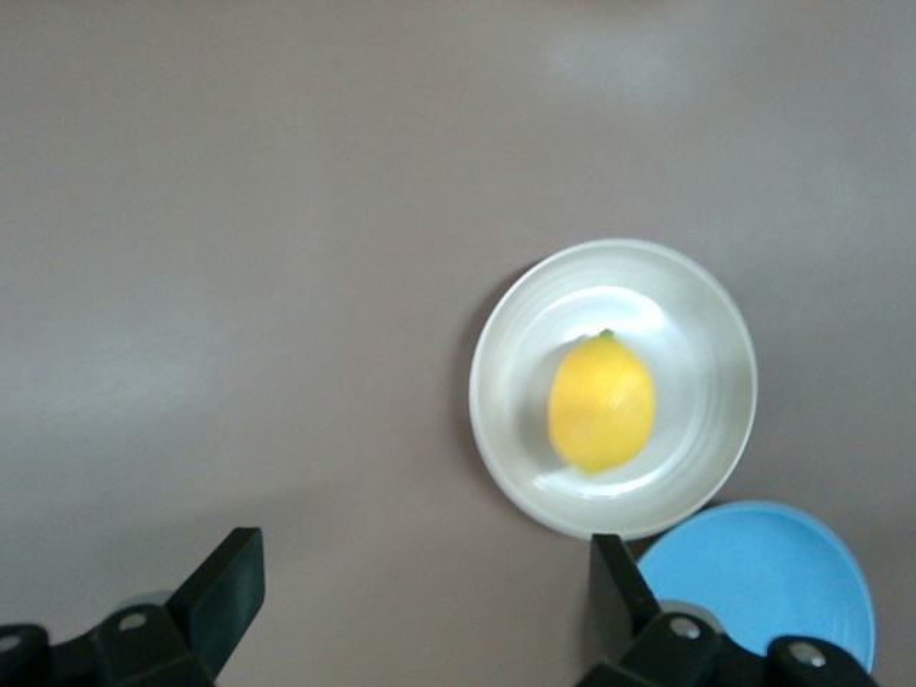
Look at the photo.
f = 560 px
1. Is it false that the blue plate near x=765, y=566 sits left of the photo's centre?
Yes
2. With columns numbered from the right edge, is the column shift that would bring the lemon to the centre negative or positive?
Positive
